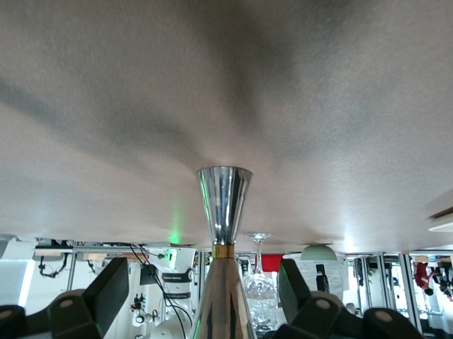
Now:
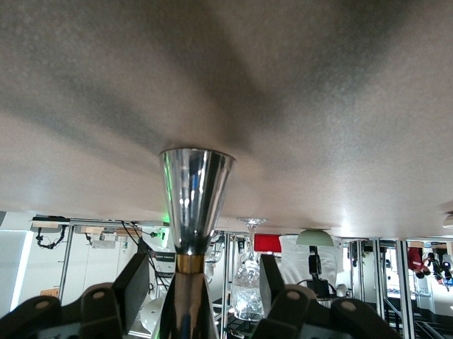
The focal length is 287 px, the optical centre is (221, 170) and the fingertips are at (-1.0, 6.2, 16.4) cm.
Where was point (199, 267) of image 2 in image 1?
[231, 254]
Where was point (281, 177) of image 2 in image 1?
[286, 185]
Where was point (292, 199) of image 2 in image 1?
[296, 209]
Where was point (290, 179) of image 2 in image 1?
[293, 187]
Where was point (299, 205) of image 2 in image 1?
[302, 215]
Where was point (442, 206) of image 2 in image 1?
[425, 209]
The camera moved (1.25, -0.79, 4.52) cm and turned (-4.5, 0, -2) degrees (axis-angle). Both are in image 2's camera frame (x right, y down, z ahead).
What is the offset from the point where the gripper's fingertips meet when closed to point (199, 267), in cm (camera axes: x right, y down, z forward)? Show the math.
Match in image 1: (231, 254)
Lens distortion: small
Corrected for the turn = (231, 254) rotated by (4.5, 0, 2) degrees = (228, 230)
Shift in y = 230 - 267 = -37 px
Pixels from centre = 230 - 170 = 60 px
Depth = (focal length · move down - pixels from centre · move ahead) / shift = (287 · (-0.79) - 60 · 4.52) / (-37) = (-226.73 - 271.2) / (-37) = -497.93 / (-37) = 13.5 cm
Right of the camera = (x - centre x) · depth / focal length = (199 - 221) · 13.5 / 287 = -1.0 cm
Down from the camera = (y - centre y) · depth / focal length = (267 - 170) · 13.5 / 287 = 4.6 cm
Offset = (right, down, depth) - fingertips = (-1.0, 4.6, 13.5) - (-1.0, 6.2, 16.4) = (0.0, -1.6, -2.9) cm
If I closed now, would that point be between the fingertips? no
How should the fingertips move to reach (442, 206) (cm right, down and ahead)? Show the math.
Match in image 1: (425, 209)
Lens distortion: small
Corrected for the turn = (425, 209) rotated by (4.5, 0, 2) degrees = (422, 193)
Shift in x = 422 - 442 = -20 px
Pixels from centre = 422 - 221 = 201 px
Depth = (focal length · move right - pixels from centre · move ahead) / shift = (287 · 1.25 - 201 · 4.52) / (-20) = (358.75 - 908.52) / (-20) = -549.77 / (-20) = 27.5 cm
Right of the camera ≈ 21.5 cm
Down from the camera ≈ 3.5 cm
Offset = (right, down, depth) - fingertips = (21.5, 3.5, 27.5) - (-1.0, 6.2, 16.4) = (22.5, -2.7, 11.1) cm
If I closed now, would that point be between the fingertips? no
